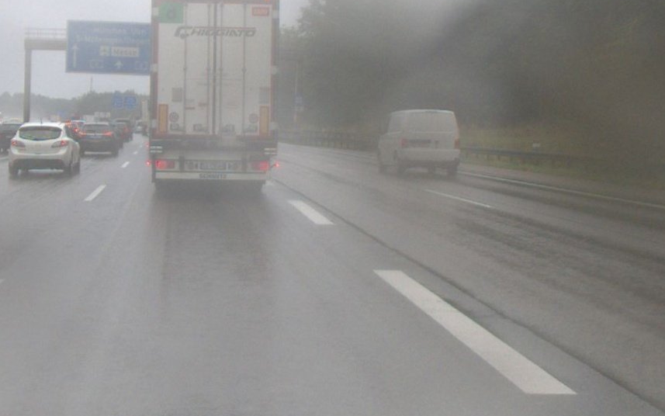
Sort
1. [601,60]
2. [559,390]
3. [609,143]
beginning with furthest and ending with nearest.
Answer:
[601,60], [609,143], [559,390]

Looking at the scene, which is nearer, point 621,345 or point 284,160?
point 621,345

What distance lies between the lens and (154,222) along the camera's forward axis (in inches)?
981

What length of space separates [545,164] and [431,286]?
4059 cm

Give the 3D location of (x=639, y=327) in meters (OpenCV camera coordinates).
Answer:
(2.33, 0.86, 9.90)

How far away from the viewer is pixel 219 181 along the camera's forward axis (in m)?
25.1

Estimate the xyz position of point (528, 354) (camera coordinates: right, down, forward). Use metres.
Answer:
(1.30, 0.93, 8.61)

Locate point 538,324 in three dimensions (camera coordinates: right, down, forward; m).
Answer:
(1.58, 0.85, 9.98)

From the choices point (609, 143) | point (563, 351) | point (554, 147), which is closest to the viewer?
point (563, 351)

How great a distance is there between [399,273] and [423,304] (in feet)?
7.13

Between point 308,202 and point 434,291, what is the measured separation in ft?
44.2

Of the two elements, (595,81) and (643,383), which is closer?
(643,383)

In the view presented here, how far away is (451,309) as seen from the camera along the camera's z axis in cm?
1065

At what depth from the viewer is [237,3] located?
2496cm

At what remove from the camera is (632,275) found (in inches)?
541

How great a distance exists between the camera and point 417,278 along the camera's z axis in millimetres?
12844

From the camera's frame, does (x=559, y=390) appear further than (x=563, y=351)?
No

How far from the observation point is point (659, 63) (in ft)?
196

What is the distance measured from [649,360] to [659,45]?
5001cm

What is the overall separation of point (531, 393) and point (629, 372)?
2.82 feet

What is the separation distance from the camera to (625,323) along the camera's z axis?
1028 cm

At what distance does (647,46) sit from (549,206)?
125ft

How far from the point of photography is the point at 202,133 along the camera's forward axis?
25.0 m
